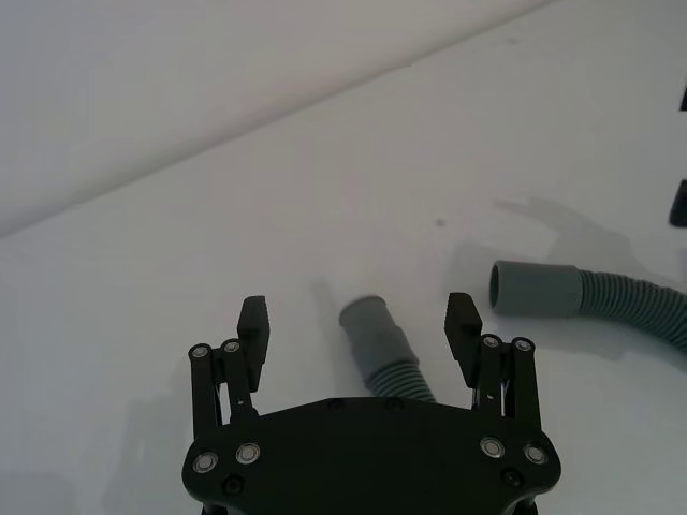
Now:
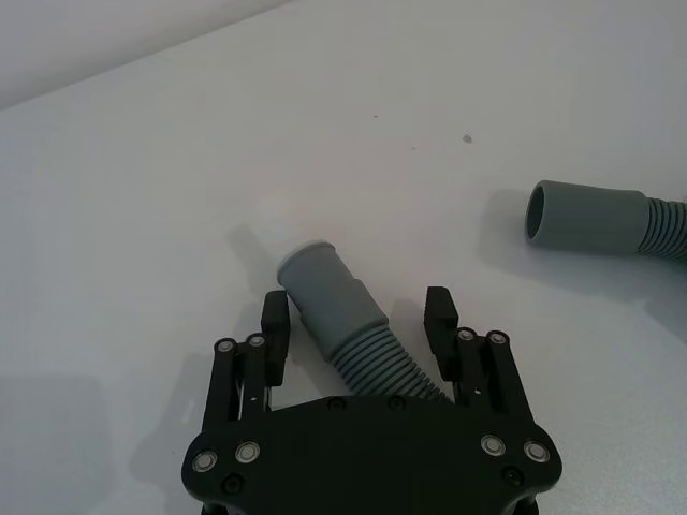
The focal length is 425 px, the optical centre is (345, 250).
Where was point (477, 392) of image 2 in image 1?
on the gripper
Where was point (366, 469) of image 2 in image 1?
on the gripper
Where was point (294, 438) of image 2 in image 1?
on the gripper
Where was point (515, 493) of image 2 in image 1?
on the gripper
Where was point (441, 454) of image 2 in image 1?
on the gripper
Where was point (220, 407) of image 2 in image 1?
on the gripper
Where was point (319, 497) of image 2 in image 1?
on the gripper
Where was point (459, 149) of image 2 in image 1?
[435, 240]
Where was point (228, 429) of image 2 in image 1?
on the gripper
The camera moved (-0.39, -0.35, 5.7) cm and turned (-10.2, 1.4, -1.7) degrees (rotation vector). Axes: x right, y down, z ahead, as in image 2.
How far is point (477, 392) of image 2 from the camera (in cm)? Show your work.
Match in image 1: it moves with the camera, so can't triangulate
Depth ~ 11.3 cm
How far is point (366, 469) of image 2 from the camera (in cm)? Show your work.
Match in image 1: it moves with the camera, so can't triangulate
Depth ~ 8.5 cm
